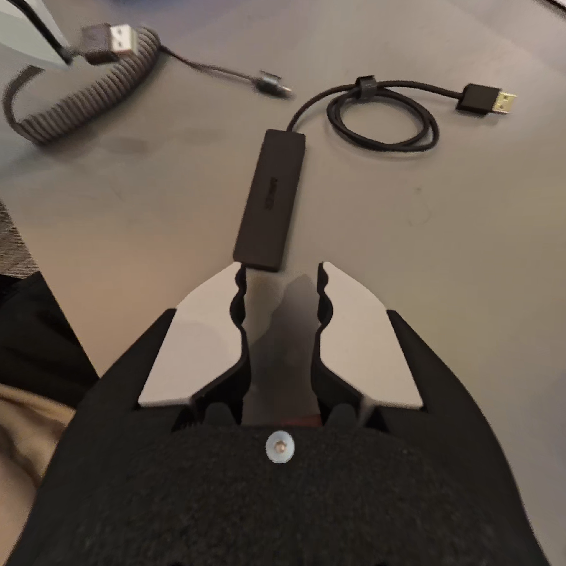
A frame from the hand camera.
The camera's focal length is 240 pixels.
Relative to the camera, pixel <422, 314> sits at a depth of 15.3 centimetres.
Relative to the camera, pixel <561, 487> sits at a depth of 12.8 centimetres.
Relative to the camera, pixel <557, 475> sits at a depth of 13.0 centimetres.
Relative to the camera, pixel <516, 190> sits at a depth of 17.3 centimetres.
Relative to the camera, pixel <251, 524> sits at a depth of 4.0 centimetres.
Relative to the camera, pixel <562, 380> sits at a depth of 14.1 centimetres.
